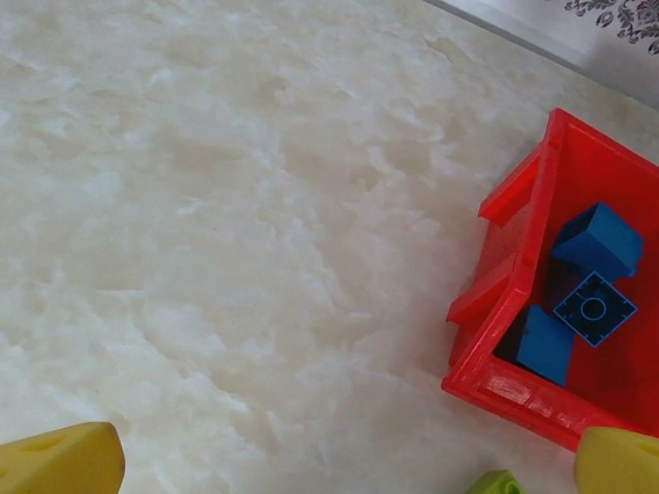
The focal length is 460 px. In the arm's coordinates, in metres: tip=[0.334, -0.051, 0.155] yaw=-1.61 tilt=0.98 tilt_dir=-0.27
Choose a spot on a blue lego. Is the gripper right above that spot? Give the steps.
Blue lego: at (596, 242)
Spot straight below the gripper: (248, 488)
Error right in the image ≈ 0.183 m
Error up in the image ≈ 0.134 m
Image right, in the arm's axes = (cos(yaw), sin(yaw)) = (cos(-1.61), sin(-1.61)) = (-0.039, -0.999)
Image up, in the arm's axes = (-sin(yaw), cos(yaw)) = (0.999, -0.039)
Move = error right × image right + error up × image up = 0.183 × (-0.039, -0.999) + 0.134 × (0.999, -0.039) = (0.127, -0.188) m
Target = tip + move = (0.334, -0.051) + (0.127, -0.188) = (0.461, -0.239) m
Length of the move = √(0.127² + (-0.188)²) = 0.227 m
Lined up (within 0.02 m)? 0.227 ≥ 0.02, so no
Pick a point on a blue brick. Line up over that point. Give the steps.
Blue brick: at (536, 342)
Spot straight below the gripper: (248, 488)
Error right in the image ≈ 0.147 m
Error up in the image ≈ 0.076 m
Image right, in the arm's axes = (cos(yaw), sin(yaw)) = (cos(-1.61), sin(-1.61)) = (-0.039, -0.999)
Image up, in the arm's axes = (-sin(yaw), cos(yaw)) = (0.999, -0.039)
Move = error right × image right + error up × image up = 0.147 × (-0.039, -0.999) + 0.076 × (0.999, -0.039) = (0.070, -0.150) m
Target = tip + move = (0.334, -0.051) + (0.070, -0.150) = (0.404, -0.201) m
Length of the move = √(0.070² + (-0.150)²) = 0.166 m
Already lined up (within 0.02 m)? 0.166 ≥ 0.02, so no
